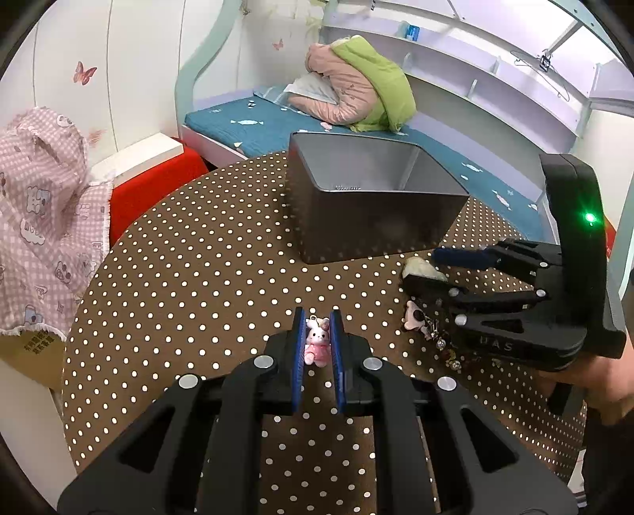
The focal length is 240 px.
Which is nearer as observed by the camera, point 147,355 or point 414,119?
point 147,355

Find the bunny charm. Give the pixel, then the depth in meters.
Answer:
(316,342), 0.111 meters

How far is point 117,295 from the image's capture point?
13.6 centimetres

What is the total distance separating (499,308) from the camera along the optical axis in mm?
116

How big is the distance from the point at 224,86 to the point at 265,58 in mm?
355

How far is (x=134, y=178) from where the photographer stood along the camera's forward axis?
787 mm

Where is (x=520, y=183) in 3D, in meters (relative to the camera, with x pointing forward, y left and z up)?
(1.133, -1.345, 0.475)

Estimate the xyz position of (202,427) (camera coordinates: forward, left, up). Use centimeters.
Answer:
(5.0, 3.2, -4.8)

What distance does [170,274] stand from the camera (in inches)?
6.26

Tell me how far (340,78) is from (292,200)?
1.203 metres

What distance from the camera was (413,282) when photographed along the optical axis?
0.174 metres

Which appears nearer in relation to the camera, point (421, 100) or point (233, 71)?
point (233, 71)

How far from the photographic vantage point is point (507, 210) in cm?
93.7

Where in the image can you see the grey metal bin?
(373, 206)

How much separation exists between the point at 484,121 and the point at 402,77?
0.599 meters

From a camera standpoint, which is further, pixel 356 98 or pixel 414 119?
pixel 414 119

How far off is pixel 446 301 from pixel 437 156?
1.327 metres

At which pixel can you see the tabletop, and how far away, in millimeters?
(198, 285), 159 millimeters

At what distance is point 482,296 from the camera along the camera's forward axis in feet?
0.408

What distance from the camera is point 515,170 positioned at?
111.8 cm
